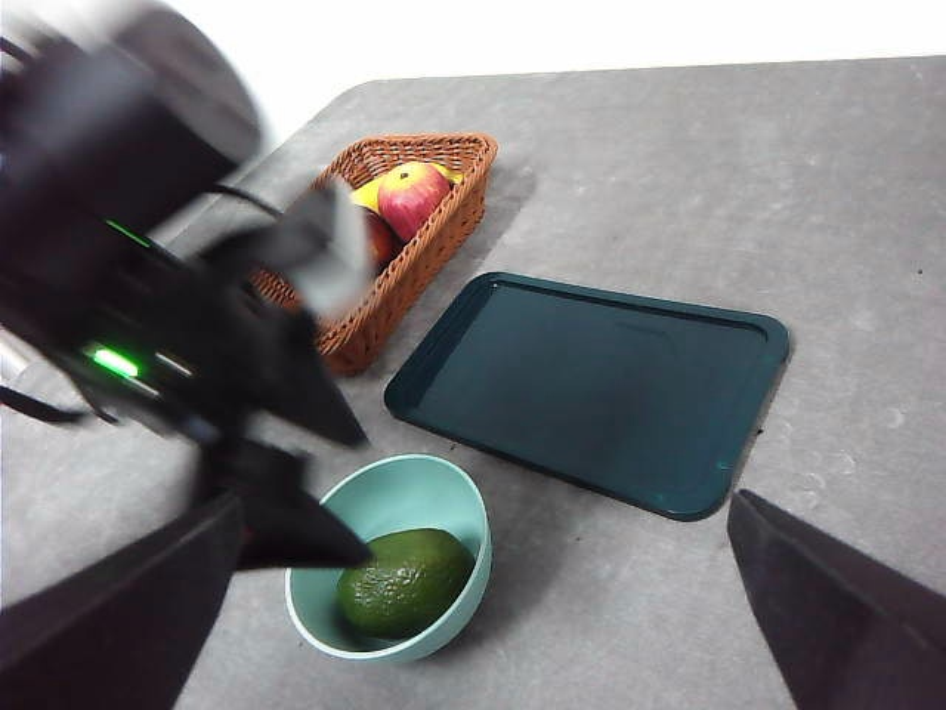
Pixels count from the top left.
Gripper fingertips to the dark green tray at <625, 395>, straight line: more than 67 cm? no
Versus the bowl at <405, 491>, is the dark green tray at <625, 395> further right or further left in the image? right
